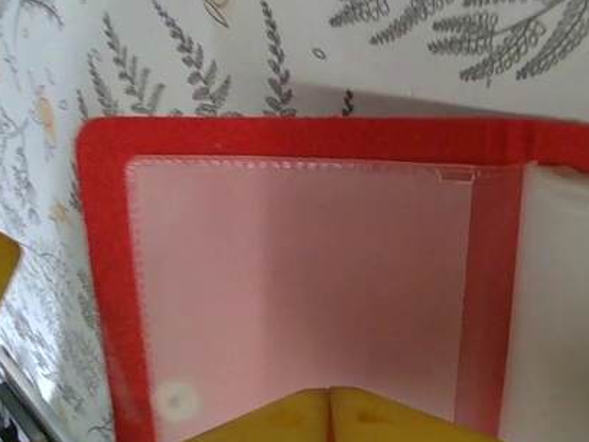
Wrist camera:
<question>Compared with pixel column 267, row 9, is pixel column 45, row 54 closer to the camera? Yes or no?</question>
<answer>No</answer>
<question>How far away does the wallet seen at column 290, row 288 sit from the point where this was shot?</question>
<answer>10.9 cm</answer>
<question>Camera distance of pixel column 487, row 234?</question>
<answer>8.7 cm</answer>
<question>How far into the scene is pixel column 251, row 441, counting from the camera?</question>
<answer>7.4 cm</answer>
